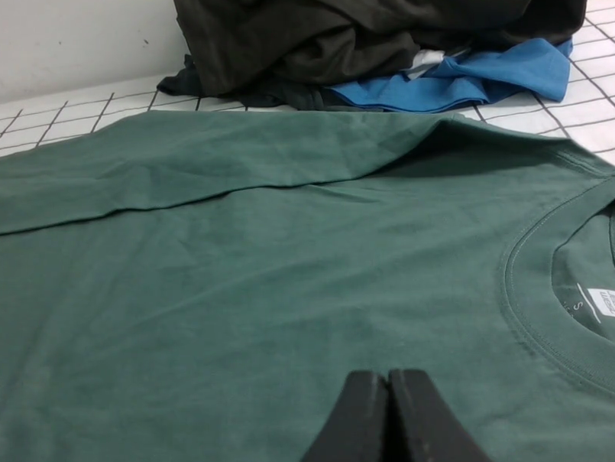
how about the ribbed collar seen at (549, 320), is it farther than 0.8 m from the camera no
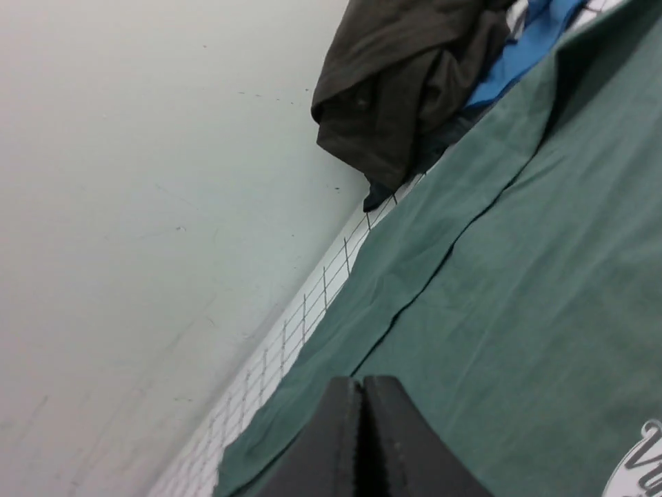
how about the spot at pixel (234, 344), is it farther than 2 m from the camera no
